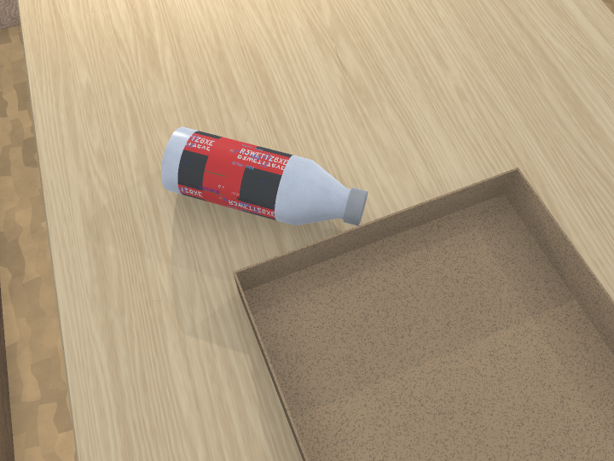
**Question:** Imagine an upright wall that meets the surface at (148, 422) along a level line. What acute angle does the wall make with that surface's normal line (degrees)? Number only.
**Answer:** 0

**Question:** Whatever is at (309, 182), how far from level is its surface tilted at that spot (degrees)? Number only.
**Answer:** 27

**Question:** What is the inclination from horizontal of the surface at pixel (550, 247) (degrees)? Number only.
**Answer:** 90

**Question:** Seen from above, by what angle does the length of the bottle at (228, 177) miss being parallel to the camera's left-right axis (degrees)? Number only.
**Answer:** 17

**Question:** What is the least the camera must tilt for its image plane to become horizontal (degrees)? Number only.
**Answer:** 29

